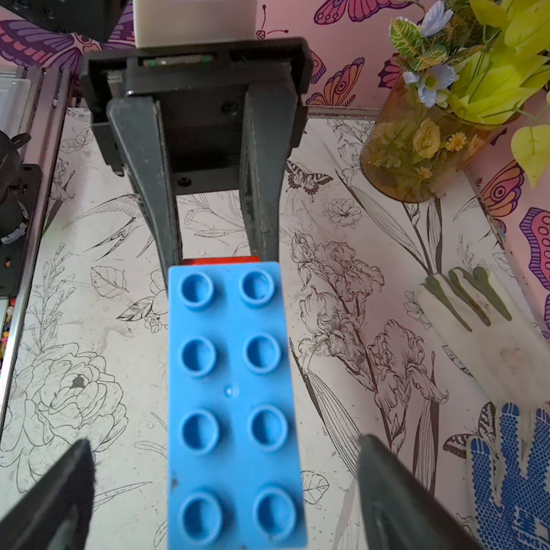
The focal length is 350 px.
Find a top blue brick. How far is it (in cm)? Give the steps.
Location: (236, 495)
Edge pixels: (169, 411), (293, 404)
Size in pixels = √((293 - 169)² + (411 - 404)²) = 124 px
True size ≈ 2.9 cm
Distance = focal length × true size / size in pixels = 350 × 2.9 / 124 = 8.2 cm
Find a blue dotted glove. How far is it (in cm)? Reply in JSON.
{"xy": [532, 528], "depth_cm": 38.6}
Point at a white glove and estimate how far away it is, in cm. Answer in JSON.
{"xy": [522, 374], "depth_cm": 45.9}
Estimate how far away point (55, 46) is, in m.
0.60
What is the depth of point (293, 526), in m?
0.07
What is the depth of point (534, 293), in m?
0.55
